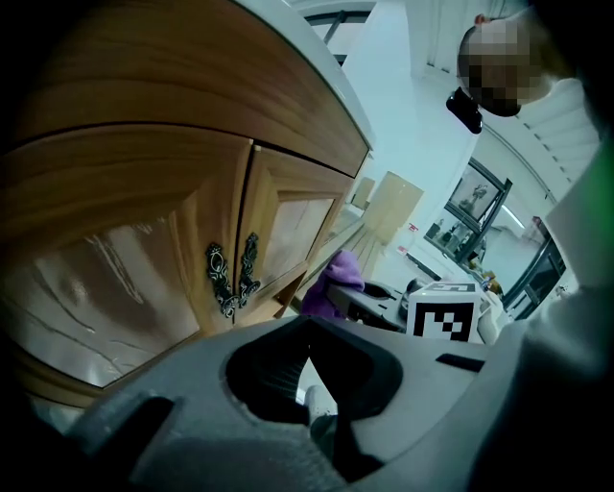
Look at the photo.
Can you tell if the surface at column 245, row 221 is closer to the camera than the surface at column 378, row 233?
Yep
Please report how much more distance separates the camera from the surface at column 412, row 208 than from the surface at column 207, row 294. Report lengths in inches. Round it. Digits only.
67
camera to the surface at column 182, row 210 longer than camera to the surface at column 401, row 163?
Nope
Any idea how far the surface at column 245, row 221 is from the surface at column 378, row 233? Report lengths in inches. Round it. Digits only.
94
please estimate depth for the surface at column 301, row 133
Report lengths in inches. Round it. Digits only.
4
